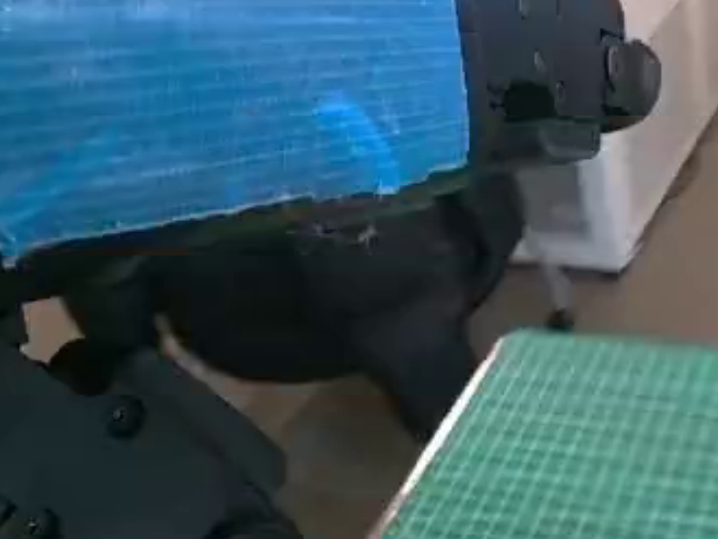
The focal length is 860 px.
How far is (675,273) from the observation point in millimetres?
1637

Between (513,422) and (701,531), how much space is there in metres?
0.11

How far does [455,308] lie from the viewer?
3.919ft

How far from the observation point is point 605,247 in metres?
1.72

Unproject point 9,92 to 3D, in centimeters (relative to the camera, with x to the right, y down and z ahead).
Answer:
(-2.2, -1.1, 5.8)

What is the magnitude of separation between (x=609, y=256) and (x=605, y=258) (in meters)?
0.01

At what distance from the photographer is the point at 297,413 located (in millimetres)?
1671

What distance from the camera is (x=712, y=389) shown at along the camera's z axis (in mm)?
401

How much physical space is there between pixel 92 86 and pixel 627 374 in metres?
0.41

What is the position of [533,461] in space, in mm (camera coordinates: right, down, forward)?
(83, 91, 396)

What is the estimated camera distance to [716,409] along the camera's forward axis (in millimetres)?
388

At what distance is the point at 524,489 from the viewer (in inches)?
15.03

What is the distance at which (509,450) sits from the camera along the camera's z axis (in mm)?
406

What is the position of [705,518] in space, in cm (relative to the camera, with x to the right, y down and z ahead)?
(14.5, 10.4, 33.7)

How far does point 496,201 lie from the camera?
1282 mm
